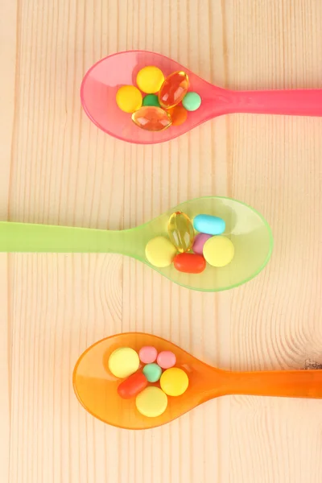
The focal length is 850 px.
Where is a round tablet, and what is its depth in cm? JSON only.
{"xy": [123, 362], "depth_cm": 26.9}
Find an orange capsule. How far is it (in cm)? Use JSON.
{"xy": [151, 118], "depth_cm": 27.9}
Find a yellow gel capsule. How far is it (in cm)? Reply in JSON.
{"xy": [181, 231], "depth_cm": 27.2}
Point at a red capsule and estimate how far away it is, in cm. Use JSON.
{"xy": [173, 89], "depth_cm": 27.8}
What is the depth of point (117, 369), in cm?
27.0
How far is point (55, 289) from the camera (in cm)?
28.0
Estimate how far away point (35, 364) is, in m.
0.277
